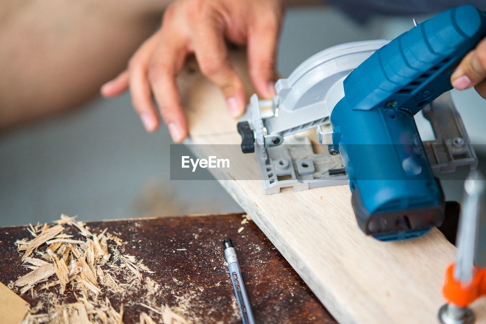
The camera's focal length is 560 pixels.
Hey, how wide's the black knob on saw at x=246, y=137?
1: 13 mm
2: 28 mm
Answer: 1: 13 mm
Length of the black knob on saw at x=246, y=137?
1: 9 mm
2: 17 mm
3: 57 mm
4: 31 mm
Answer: 4: 31 mm
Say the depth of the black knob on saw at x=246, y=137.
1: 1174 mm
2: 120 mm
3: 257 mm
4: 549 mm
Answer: 4: 549 mm
